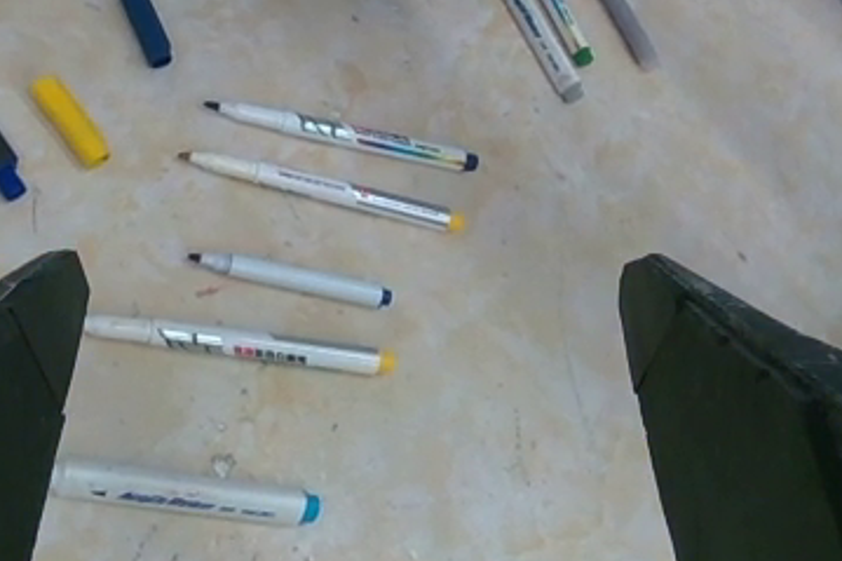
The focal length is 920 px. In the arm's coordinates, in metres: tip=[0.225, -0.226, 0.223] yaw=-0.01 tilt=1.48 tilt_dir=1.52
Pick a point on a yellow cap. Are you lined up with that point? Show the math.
Yellow cap: at (52, 99)
Where the gripper would land, going straight down: (131, 541)
Error right in the image ≈ -0.059 m
Error up in the image ≈ 0.159 m
Image right, in the arm's axes = (cos(yaw), sin(yaw)) = (cos(-0.01), sin(-0.01)) = (1.000, -0.010)
Image up, in the arm's axes = (-sin(yaw), cos(yaw)) = (0.010, 1.000)
Move = error right × image right + error up × image up = -0.059 × (1.000, -0.010) + 0.159 × (0.010, 1.000) = (-0.057, 0.160) m
Target = tip + move = (0.225, -0.226) + (-0.057, 0.160) = (0.168, -0.066) m
Distance to move = √((-0.057)² + 0.160²) = 0.170 m
Lined up (within 0.02 m)? 0.170 ≥ 0.02, so no
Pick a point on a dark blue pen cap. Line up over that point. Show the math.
Dark blue pen cap: at (141, 17)
Where the gripper would land, going straight down: (131, 541)
Error right in the image ≈ -0.030 m
Error up in the image ≈ 0.213 m
Image right, in the arm's axes = (cos(yaw), sin(yaw)) = (cos(-0.01), sin(-0.01)) = (1.000, -0.010)
Image up, in the arm's axes = (-sin(yaw), cos(yaw)) = (0.010, 1.000)
Move = error right × image right + error up × image up = -0.030 × (1.000, -0.010) + 0.213 × (0.010, 1.000) = (-0.028, 0.213) m
Target = tip + move = (0.225, -0.226) + (-0.028, 0.213) = (0.197, -0.013) m
Distance to move = √((-0.028)² + 0.213²) = 0.215 m
Lined up before the move (within 0.02 m)? 0.215 ≥ 0.02, so no
